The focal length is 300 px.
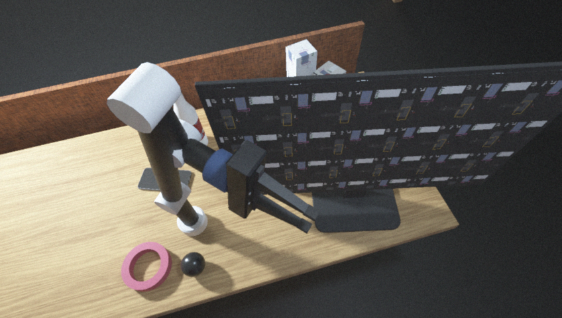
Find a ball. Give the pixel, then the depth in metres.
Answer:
(193, 264), 0.694 metres

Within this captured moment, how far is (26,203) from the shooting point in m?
0.859

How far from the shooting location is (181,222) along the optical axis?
77.0 centimetres

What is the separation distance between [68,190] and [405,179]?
0.924m

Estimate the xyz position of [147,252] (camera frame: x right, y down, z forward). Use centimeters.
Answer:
(-33.7, 23.5, 76.5)

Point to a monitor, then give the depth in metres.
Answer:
(383, 131), 0.553 metres

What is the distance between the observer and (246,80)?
44.5cm

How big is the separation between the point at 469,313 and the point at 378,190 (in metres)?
0.816

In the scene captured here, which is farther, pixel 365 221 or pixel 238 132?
pixel 365 221

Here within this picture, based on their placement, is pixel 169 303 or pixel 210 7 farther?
pixel 210 7

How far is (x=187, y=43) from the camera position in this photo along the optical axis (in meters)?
2.214

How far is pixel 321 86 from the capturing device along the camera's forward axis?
0.454 meters

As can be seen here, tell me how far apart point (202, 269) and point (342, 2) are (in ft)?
7.735

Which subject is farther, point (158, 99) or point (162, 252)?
point (162, 252)

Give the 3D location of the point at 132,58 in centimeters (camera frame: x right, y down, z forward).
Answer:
(-105.0, -71.2, 214.8)

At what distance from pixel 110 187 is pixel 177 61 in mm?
429

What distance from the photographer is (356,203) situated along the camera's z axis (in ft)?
2.637

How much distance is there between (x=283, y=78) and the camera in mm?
444

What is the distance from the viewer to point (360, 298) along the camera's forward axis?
1.254 m
